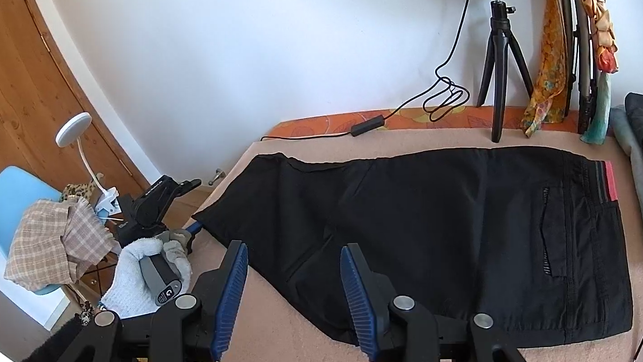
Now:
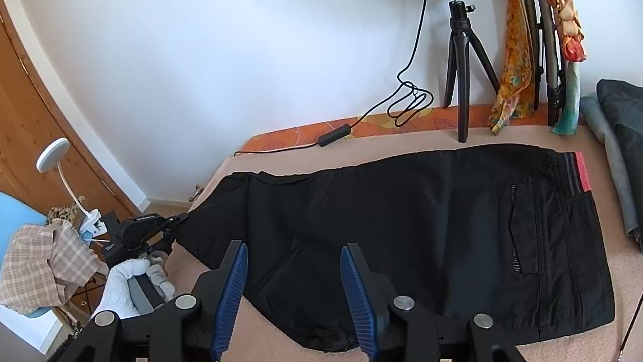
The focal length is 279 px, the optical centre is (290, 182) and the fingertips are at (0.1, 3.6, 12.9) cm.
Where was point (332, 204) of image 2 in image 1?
[366, 194]
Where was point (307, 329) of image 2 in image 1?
[338, 321]
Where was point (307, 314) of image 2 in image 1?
[339, 306]
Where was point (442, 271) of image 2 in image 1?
[477, 269]
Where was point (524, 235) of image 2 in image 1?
[554, 239]
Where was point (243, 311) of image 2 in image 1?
[268, 301]
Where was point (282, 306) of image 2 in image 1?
[312, 296]
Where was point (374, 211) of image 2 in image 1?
[410, 204]
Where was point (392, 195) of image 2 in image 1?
[427, 189]
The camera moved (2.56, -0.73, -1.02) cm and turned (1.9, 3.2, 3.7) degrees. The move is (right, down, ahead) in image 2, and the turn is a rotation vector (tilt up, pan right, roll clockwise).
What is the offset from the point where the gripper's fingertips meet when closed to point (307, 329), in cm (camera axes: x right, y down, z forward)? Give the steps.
Match in image 1: (338, 321)
Lens distortion: too large to triangulate
Estimated depth ≈ 25.3 cm
Right of the camera ≈ 1.7 cm
Down from the camera ≈ 14.8 cm
Offset = (right, down, depth) − fingertips = (1.7, 14.8, 25.3) − (0.1, 3.6, 12.9) = (1.6, 11.2, 12.4) cm
Between the fingers? no
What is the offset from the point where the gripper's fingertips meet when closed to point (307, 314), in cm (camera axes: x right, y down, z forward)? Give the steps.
Match in image 1: (339, 306)
Lens distortion: too large to triangulate
Estimated depth ≈ 26.6 cm
Right of the camera ≈ 1.8 cm
Down from the camera ≈ 13.8 cm
Offset = (right, down, depth) − fingertips = (1.8, 13.8, 26.6) − (0.1, 3.6, 12.9) = (1.7, 10.2, 13.7) cm
Between the fingers? no
